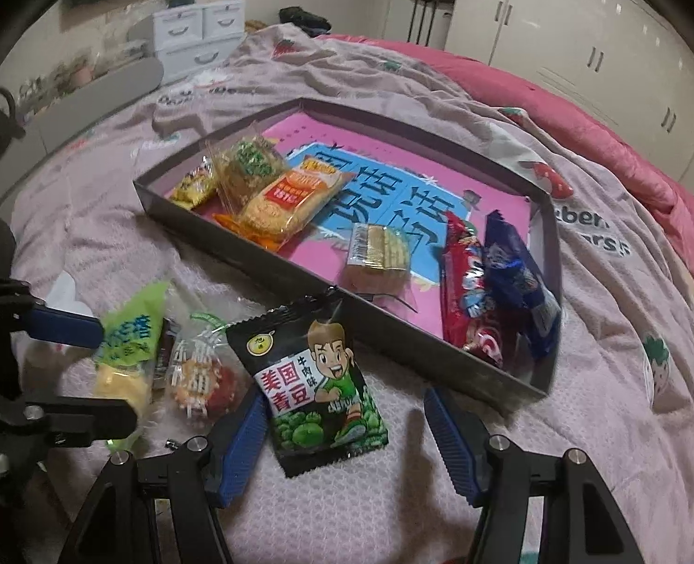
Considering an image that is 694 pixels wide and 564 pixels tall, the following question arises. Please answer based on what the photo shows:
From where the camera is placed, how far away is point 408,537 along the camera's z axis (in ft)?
0.271

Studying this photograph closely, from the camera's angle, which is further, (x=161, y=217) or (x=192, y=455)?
(x=161, y=217)

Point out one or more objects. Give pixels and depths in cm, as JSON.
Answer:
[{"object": "black green-pea packet", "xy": [312, 386], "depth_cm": 10.3}, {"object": "dark tray", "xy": [401, 344], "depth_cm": 12.9}, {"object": "tray held crackers", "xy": [284, 202], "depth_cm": 16.6}, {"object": "wafer pack", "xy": [377, 254], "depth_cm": 14.7}]

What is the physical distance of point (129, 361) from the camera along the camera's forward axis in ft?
0.332

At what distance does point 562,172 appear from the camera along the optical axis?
0.315 m

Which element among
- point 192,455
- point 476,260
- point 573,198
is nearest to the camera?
point 192,455

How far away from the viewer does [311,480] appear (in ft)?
0.327

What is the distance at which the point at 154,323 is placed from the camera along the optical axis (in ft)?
0.368

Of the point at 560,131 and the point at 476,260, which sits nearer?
the point at 476,260

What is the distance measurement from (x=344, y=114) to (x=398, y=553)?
37.4 cm

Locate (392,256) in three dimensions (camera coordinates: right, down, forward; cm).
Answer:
(2.4, -1.4, 14.8)

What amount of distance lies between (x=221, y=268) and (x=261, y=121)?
0.646 feet

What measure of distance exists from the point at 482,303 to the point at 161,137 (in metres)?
0.418

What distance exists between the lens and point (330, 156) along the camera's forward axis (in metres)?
0.256

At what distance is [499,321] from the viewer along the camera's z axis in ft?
0.422

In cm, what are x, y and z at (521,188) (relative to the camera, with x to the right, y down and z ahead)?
(17.6, -10.0, 24.3)

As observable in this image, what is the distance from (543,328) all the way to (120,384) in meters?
0.206

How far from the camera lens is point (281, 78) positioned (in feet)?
1.257
